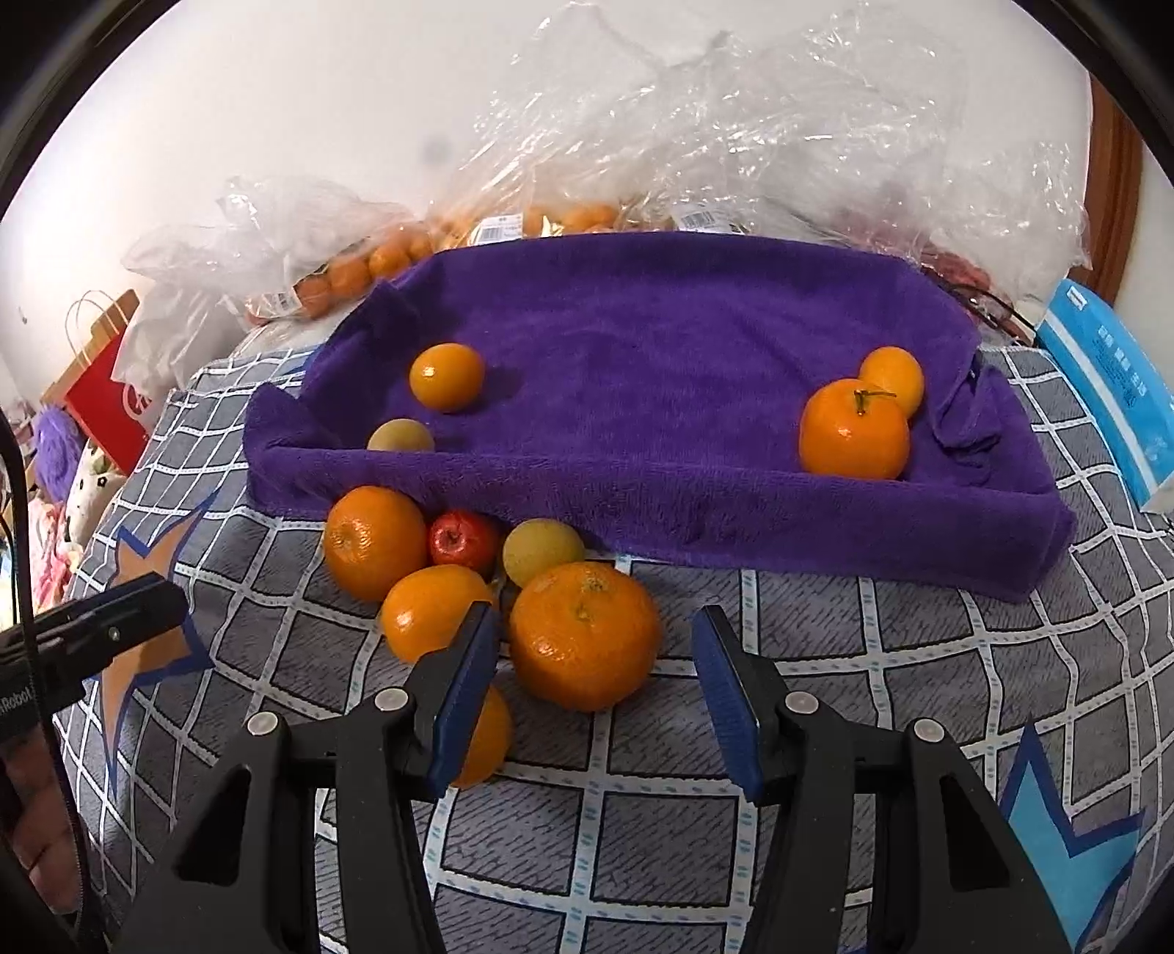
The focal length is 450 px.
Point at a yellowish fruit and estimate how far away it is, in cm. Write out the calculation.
Position in the image: (541, 547)
Edge pixels: (502, 564), (576, 531)
Span in pixels = sqrt((576 - 502)^2 + (564 - 531)^2) = 81 px
Real span ≈ 2.6 cm
Depth = focal length * real span / span in pixels = 450 * 2.6 / 81 = 14.4 cm
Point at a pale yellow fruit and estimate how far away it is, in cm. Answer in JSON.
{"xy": [400, 436], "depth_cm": 16.7}
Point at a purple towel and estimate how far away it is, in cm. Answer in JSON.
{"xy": [660, 352], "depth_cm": 21.7}
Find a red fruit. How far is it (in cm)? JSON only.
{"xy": [461, 539], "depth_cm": 14.1}
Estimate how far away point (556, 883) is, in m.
0.09
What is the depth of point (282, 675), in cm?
13.0
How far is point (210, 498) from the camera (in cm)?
20.1
